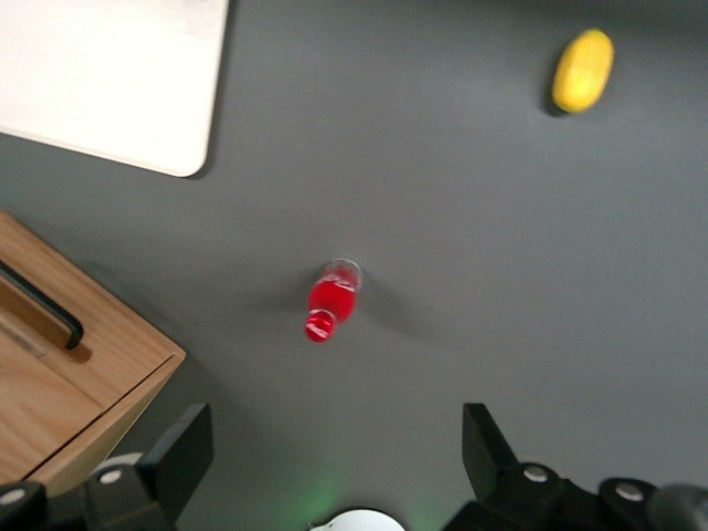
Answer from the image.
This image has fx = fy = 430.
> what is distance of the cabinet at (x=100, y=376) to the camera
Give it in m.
0.500 m
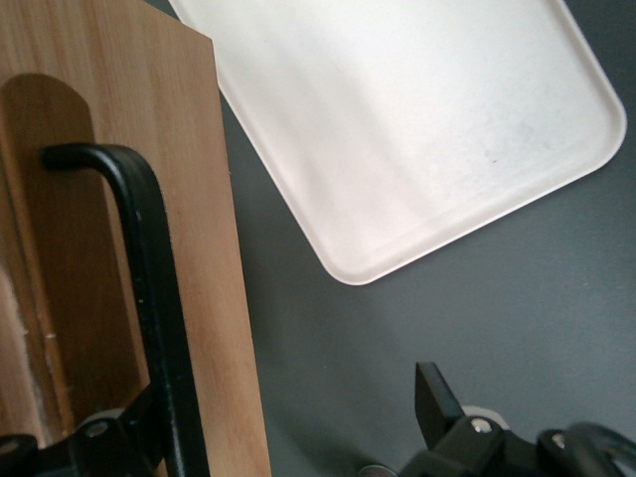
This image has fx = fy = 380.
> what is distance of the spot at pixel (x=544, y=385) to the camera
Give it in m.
0.346 m
